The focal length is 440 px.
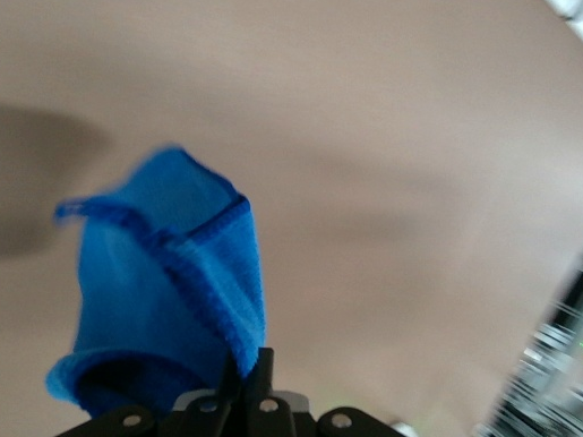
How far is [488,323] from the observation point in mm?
1113

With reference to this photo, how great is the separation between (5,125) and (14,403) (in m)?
0.289

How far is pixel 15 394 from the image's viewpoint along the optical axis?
0.435 meters

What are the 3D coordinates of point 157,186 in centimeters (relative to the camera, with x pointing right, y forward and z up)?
(-7.4, 24.0, 1.8)

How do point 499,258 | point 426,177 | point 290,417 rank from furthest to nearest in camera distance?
1. point 499,258
2. point 426,177
3. point 290,417

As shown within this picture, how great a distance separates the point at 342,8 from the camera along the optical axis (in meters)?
0.493

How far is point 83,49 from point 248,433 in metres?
0.356

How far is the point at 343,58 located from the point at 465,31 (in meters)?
0.230

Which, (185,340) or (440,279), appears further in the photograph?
(440,279)

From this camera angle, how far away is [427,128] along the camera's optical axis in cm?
66.6

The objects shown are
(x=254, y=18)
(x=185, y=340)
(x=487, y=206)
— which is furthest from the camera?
(x=487, y=206)

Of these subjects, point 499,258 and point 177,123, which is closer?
point 177,123

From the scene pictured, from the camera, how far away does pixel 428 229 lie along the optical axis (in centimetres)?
77.5

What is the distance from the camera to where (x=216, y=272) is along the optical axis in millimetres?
196

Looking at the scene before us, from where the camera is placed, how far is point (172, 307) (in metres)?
0.218

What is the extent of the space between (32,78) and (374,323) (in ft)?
2.119

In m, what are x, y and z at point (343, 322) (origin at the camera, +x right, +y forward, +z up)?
(0.086, 0.733, -0.173)

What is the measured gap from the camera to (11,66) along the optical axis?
0.332m

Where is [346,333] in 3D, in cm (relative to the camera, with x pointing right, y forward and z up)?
(9.4, 75.0, -19.6)

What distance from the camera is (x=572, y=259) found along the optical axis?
1.301 metres

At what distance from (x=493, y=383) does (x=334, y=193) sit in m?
1.041

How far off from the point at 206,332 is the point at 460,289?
2.762 feet

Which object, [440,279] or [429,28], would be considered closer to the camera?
[429,28]
